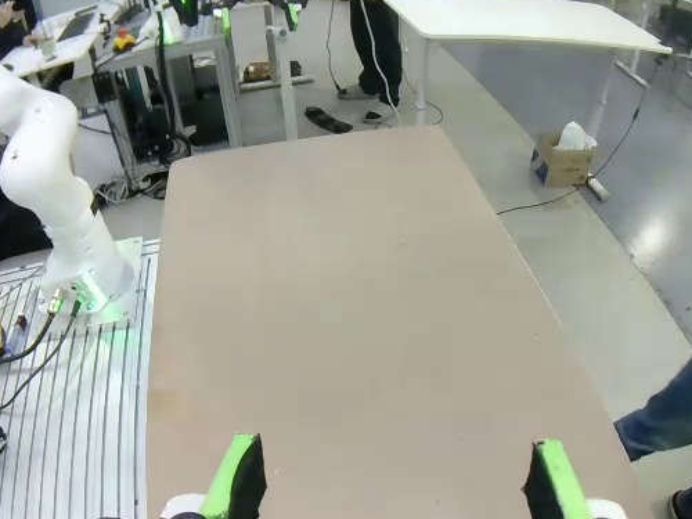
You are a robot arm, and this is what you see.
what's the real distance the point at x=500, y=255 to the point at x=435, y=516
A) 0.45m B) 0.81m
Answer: A) 0.45m
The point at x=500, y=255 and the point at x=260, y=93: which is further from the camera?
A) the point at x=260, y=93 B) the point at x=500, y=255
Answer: A) the point at x=260, y=93
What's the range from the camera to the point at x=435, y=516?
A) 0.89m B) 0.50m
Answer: B) 0.50m
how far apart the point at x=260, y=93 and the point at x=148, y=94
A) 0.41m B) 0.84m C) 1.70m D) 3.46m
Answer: B) 0.84m
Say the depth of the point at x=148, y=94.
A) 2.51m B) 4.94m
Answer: A) 2.51m
